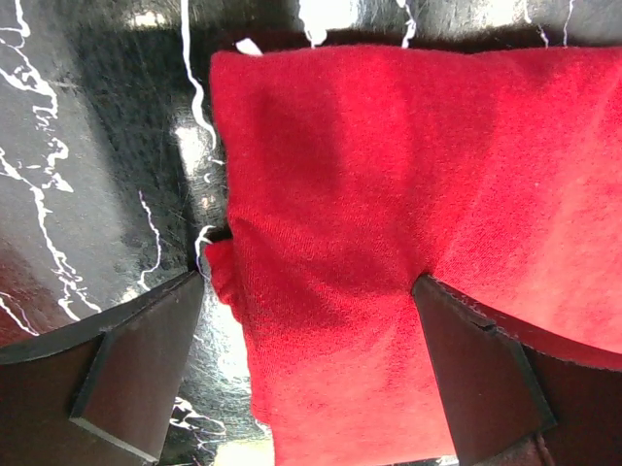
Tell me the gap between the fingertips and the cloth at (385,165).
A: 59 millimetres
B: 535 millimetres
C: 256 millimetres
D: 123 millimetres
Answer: A
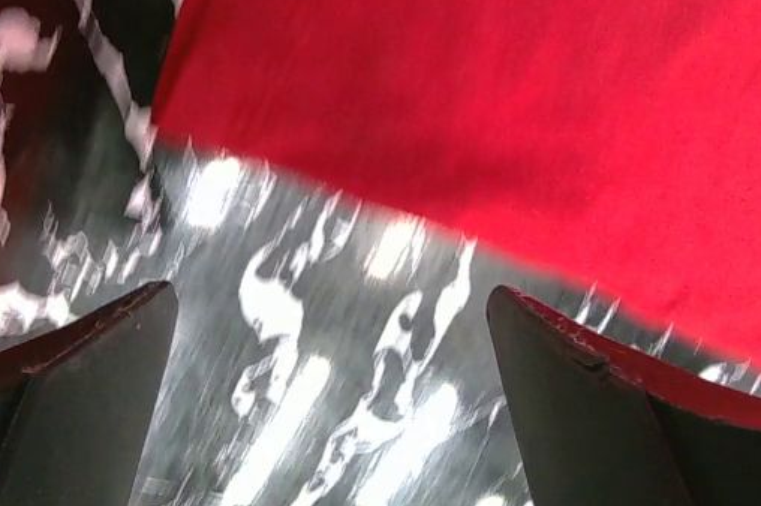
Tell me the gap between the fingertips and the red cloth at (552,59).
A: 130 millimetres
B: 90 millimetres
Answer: B
